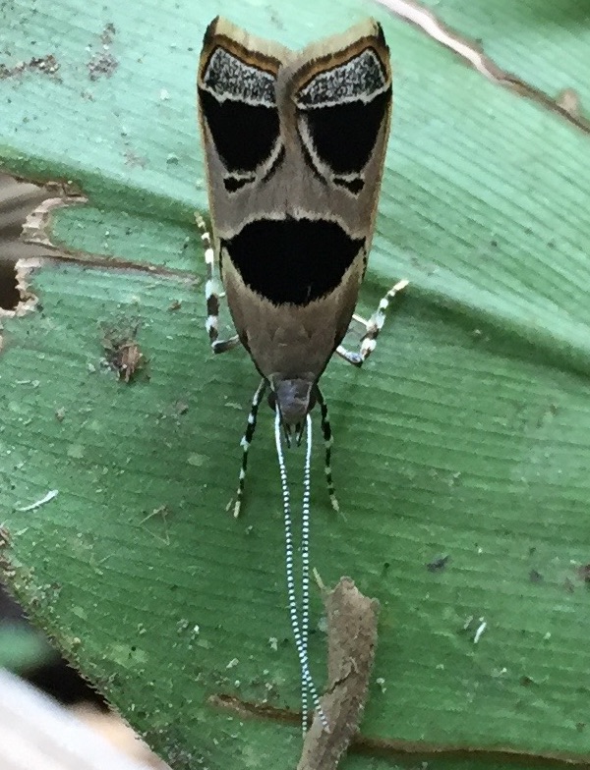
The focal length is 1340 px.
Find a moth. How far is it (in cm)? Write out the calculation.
Position in the image: (291, 233)
Edges: (291, 51), (306, 719)
Apparent size = √((306 - 291)² + (719 - 51)²) = 668 px
Real size ≈ 2.2 cm
Depth = focal length · real size / apparent size = 1340 · 2.2 / 668 = 4.4 cm
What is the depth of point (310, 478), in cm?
4.9
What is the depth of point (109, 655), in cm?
4.7
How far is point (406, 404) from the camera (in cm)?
4.9
